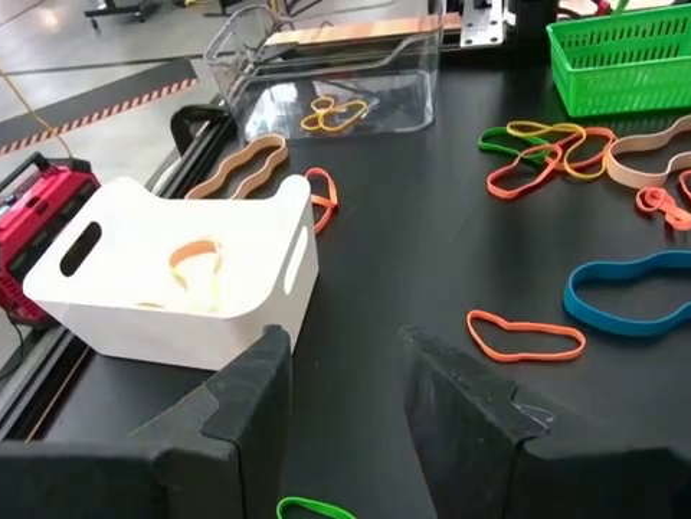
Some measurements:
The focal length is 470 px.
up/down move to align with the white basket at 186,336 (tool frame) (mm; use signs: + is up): -96
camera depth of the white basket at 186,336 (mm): 310
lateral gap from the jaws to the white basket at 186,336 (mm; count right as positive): -89
